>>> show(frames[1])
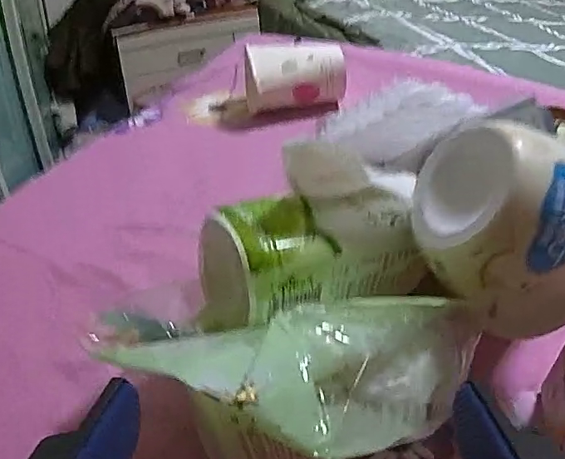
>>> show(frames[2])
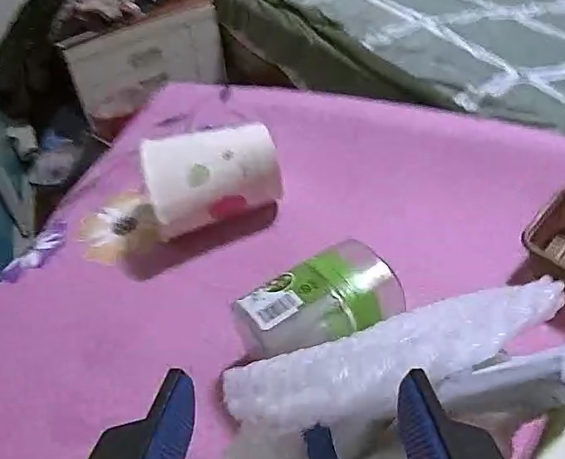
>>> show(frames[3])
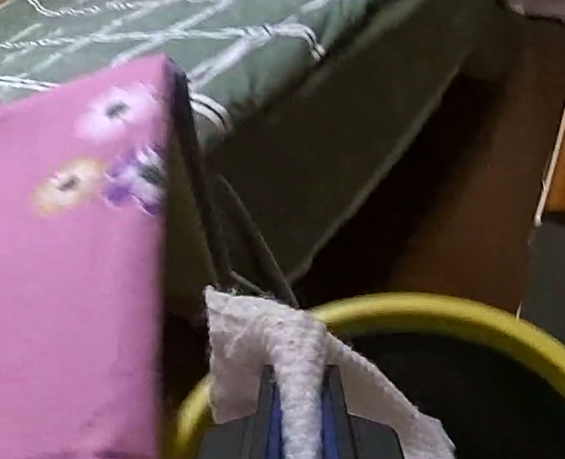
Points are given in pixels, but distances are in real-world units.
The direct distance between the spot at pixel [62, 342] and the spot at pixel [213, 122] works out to 548mm.
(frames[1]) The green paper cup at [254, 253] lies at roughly 191mm from the camera.
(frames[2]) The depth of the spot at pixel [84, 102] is 1771mm.
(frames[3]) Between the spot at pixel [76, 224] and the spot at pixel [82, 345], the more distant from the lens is the spot at pixel [76, 224].
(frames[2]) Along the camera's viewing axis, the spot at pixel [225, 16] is 1817mm out.
